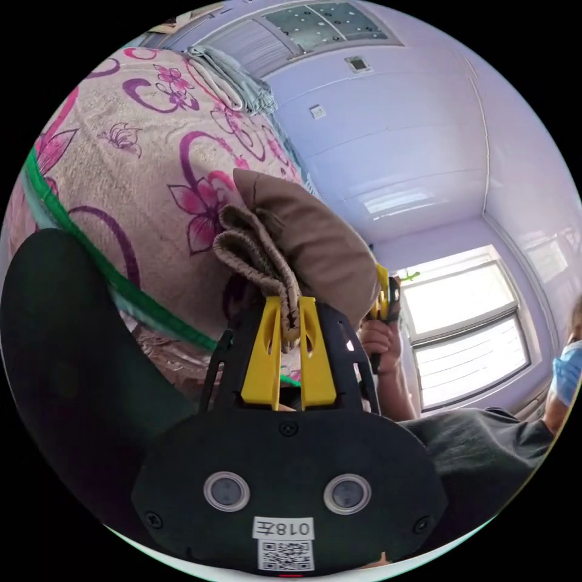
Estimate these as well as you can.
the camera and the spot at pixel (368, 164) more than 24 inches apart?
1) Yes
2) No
1
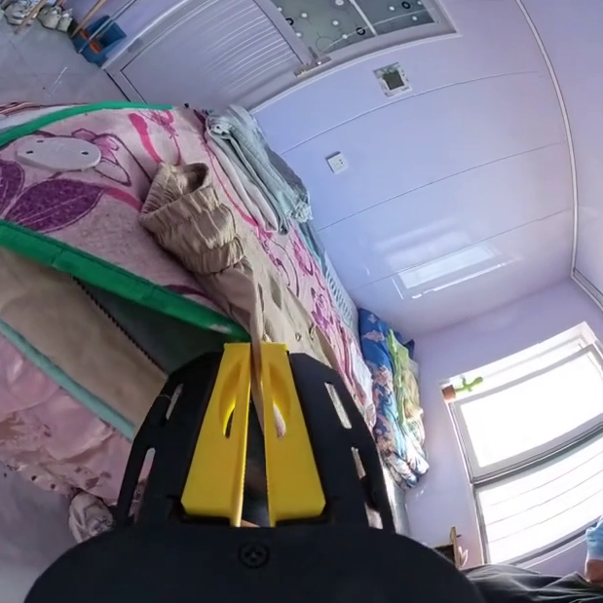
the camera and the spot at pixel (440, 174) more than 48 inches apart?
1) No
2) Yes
2
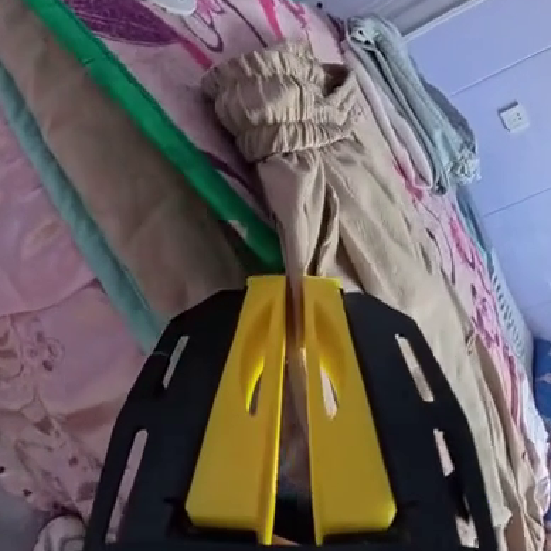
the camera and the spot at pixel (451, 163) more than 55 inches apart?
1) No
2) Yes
1
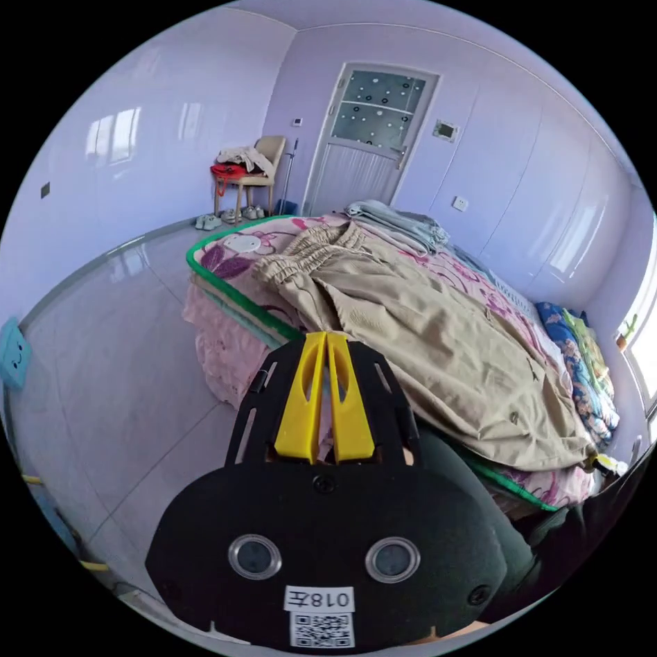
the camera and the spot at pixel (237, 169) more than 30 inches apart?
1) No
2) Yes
2
